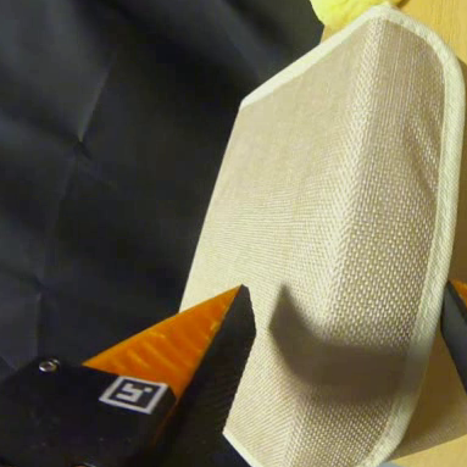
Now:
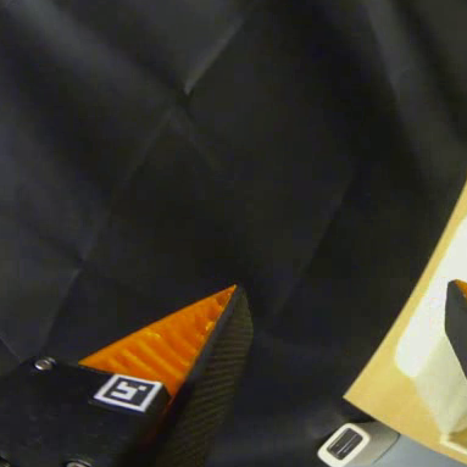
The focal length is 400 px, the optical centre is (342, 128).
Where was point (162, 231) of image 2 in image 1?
[94, 249]
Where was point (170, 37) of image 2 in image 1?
[57, 96]
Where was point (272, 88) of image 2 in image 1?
[146, 116]
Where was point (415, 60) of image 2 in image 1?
[266, 62]
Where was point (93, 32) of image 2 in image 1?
[2, 106]
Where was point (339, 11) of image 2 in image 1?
[187, 39]
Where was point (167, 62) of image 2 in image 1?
[60, 116]
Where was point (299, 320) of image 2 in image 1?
hidden
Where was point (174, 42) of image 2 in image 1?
[61, 99]
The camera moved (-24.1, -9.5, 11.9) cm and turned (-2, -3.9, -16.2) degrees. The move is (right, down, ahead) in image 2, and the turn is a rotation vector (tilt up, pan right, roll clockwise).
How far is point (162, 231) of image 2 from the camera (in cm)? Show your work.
Match in image 1: (94, 249)
Lens distortion: too large to triangulate
Estimated depth ≈ 67.9 cm
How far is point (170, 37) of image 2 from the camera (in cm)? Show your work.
Match in image 1: (57, 96)
Lens distortion: too large to triangulate
Estimated depth ≈ 68.2 cm
